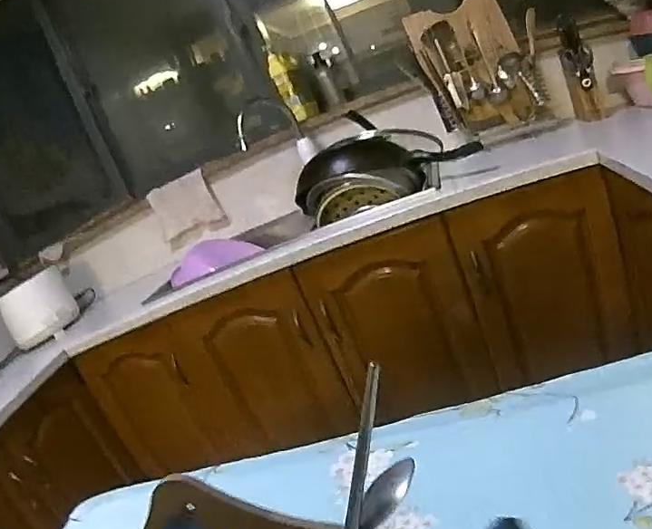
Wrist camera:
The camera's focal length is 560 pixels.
The 3D distance between the point at (574,299) and the silver spoon located at (388,490) comes to 109.9 centimeters.
The distance separating the point at (503,259) and the point at (557,423) is roughly 79.1 centimeters.
Looking through the camera, the silver spoon located at (388,490) is about 19.2 centimeters away.
Looking at the point at (86,24) and the point at (503,259), the one further back is the point at (86,24).
The point at (344,182) lies at roughly 127.5 centimeters from the camera.
The real-world distance between the point at (25,404) and the point at (435,248) is approximately 106.5 centimeters.
In this photo, of the point at (435,248) and the point at (557,423), the one closer to the camera is the point at (557,423).
